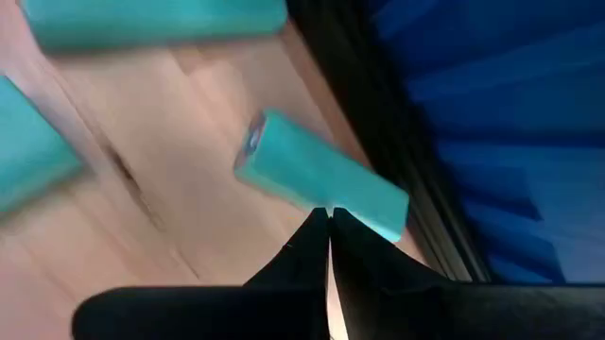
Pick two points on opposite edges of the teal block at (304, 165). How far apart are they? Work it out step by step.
Actual size ≈ 7.4 cm
Endpoints: (246, 139), (407, 212)
Size in pixels = sqrt((407 - 246)^2 + (212 - 139)^2) = 177 px
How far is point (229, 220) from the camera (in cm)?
11.2
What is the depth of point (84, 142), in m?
0.091
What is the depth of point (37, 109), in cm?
8.5
